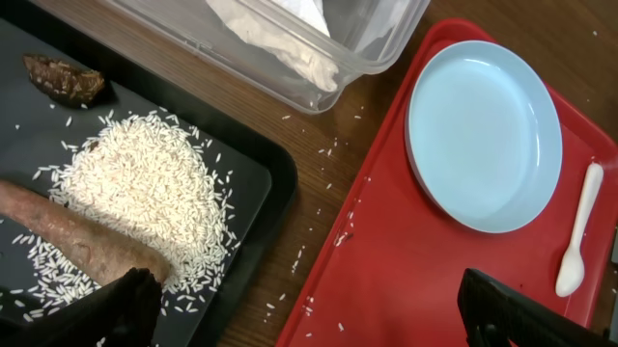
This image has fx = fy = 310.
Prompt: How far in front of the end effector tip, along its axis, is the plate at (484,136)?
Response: 23.0cm

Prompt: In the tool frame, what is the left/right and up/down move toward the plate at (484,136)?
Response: right: 17.7cm / down: 3.2cm

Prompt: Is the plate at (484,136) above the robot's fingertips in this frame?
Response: yes

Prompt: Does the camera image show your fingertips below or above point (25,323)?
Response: above

